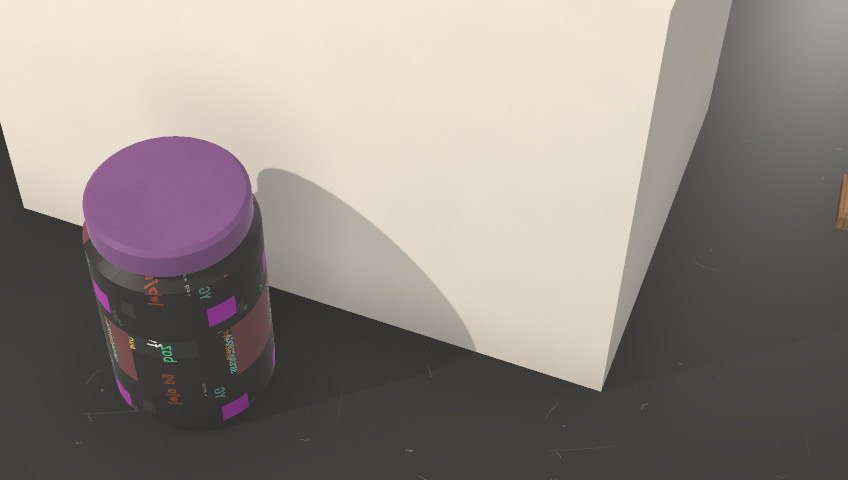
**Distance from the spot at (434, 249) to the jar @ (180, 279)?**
4.7 inches

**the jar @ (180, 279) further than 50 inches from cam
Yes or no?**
no

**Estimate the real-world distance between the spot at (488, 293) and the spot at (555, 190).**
3.1 inches

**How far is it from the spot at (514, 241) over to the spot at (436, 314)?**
2.9 inches

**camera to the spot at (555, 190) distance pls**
22.6 inches

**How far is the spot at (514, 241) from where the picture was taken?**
23.9 inches

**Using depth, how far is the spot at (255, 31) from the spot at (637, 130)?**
6.1 inches

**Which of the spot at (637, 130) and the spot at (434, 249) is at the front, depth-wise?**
the spot at (637, 130)

